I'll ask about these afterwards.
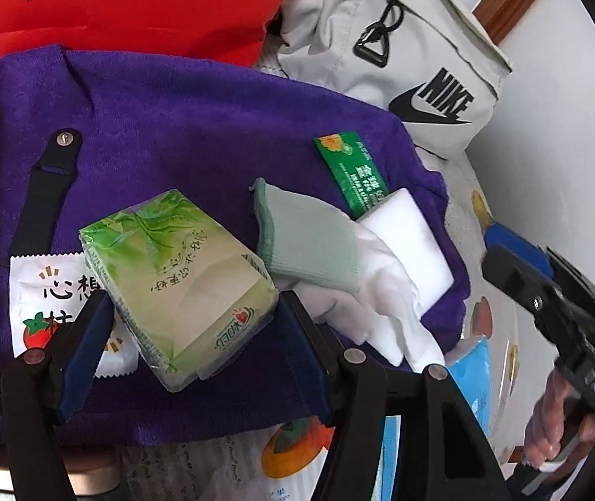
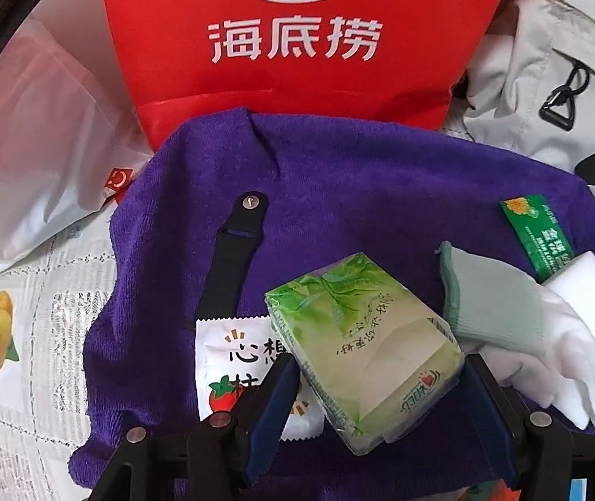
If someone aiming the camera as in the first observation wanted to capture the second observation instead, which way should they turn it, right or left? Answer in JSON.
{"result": "left"}

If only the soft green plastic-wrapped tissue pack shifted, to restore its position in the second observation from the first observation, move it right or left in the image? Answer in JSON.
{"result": "right"}

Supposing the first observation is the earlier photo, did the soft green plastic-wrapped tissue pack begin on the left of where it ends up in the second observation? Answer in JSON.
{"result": "yes"}

